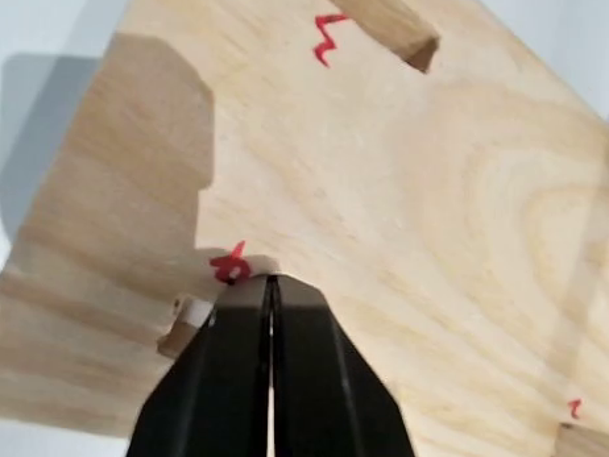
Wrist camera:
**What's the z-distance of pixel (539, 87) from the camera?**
0.143 meters.

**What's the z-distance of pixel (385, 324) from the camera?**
0.117 meters.

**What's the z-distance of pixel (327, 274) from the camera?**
0.109 meters.

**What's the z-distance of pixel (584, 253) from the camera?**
0.154 meters.

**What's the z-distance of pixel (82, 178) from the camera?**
0.084 meters.

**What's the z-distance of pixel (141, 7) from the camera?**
0.090 meters.

